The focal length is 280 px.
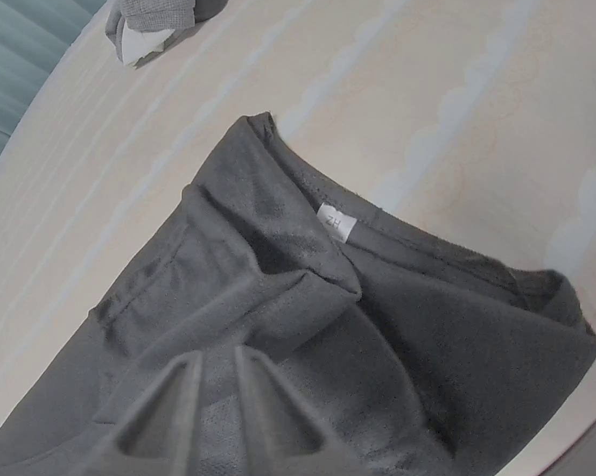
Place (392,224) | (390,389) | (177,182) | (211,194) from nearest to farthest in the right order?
(390,389), (392,224), (211,194), (177,182)

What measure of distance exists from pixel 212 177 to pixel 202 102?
0.307 feet

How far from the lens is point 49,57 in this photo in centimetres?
81.4

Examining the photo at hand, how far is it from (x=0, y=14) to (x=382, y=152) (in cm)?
165.7

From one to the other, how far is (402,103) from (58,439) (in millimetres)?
359

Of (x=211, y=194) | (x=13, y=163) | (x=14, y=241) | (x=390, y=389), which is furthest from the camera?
(x=13, y=163)

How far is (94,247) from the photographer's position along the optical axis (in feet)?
0.684

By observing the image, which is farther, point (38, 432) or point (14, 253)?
point (14, 253)

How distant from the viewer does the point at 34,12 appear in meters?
0.631

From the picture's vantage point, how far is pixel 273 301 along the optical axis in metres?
0.117

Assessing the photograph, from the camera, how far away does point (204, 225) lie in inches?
5.75

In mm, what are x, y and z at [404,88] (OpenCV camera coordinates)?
(63, -79, 143)

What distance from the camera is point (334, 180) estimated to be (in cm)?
14.3

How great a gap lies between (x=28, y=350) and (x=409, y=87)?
43.4 cm

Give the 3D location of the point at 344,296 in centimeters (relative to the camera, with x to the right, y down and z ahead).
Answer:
(1.8, 2.2, 10.7)

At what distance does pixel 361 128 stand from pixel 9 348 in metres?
0.481

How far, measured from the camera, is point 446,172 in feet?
0.411

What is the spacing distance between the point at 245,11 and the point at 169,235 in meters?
0.235

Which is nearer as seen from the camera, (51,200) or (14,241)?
(51,200)

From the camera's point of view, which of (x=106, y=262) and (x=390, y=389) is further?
(x=106, y=262)

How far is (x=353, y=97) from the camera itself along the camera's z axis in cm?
15.4

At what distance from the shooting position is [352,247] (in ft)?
0.407

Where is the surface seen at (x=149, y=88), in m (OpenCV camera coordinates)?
(-0.156, -0.166, 0.249)
